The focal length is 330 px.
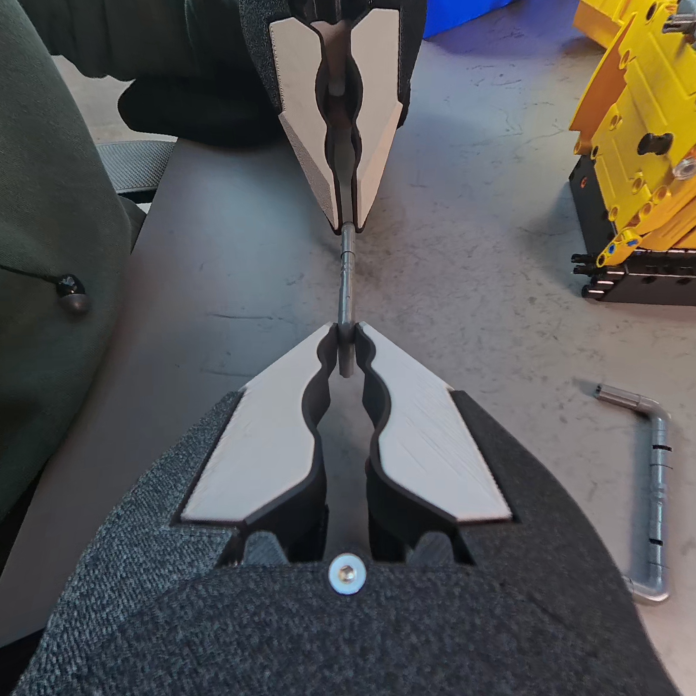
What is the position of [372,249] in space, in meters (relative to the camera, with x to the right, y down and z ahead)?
(0.016, -0.064, 0.219)

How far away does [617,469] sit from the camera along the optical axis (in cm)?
14.8

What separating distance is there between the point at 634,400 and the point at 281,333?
181 millimetres

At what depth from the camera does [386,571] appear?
51mm

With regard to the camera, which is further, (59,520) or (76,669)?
(59,520)

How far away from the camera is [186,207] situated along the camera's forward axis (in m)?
0.25

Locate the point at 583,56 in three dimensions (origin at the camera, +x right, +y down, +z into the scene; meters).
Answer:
(0.211, -0.261, 0.306)

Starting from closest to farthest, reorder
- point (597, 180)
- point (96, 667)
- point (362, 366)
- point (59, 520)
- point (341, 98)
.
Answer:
point (96, 667) → point (362, 366) → point (59, 520) → point (597, 180) → point (341, 98)

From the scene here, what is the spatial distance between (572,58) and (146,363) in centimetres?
43.1

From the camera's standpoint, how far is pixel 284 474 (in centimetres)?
7.0

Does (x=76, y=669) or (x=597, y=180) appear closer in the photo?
(x=76, y=669)

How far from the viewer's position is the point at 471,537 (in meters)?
0.06

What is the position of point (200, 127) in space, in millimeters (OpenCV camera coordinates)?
(-119, -178, 276)

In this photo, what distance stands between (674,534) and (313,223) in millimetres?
250

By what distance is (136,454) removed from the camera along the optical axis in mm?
167

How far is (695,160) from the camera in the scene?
4.82 inches

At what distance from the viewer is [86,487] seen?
160 mm

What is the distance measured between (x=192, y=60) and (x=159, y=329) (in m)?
0.23

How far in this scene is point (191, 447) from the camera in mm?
77

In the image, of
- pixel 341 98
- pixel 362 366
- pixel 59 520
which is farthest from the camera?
pixel 341 98

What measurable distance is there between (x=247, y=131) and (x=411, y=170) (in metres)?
0.14

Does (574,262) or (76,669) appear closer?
(76,669)

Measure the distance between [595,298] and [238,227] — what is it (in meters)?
0.23
